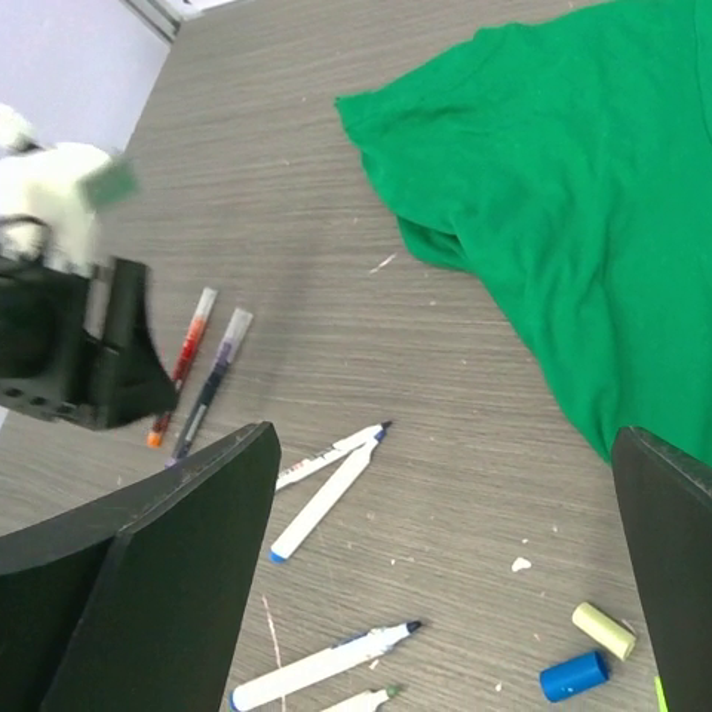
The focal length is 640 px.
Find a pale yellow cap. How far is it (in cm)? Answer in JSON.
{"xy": [602, 629], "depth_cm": 31.1}
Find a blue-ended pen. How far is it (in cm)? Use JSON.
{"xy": [241, 319], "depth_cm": 52.8}
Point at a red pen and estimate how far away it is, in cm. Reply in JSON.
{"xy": [209, 292], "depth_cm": 55.6}
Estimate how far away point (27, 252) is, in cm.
33.3
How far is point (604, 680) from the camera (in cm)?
30.1
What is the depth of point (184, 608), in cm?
10.0
